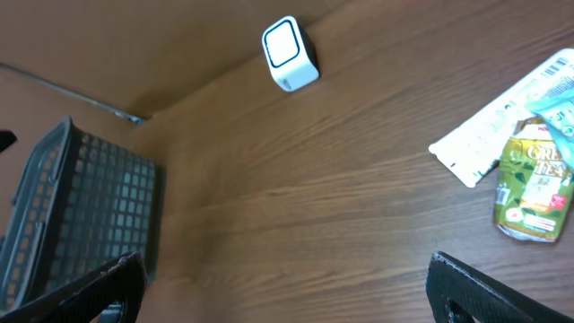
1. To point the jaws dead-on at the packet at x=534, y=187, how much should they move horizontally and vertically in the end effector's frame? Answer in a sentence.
To center the packet at x=534, y=187 on the tool axis, the gripper moves 0.270 m to the right and 0.086 m down.
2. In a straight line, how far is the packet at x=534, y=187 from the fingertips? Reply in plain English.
Straight-line range from the fingertips to the packet at x=534, y=187: 0.347 m.
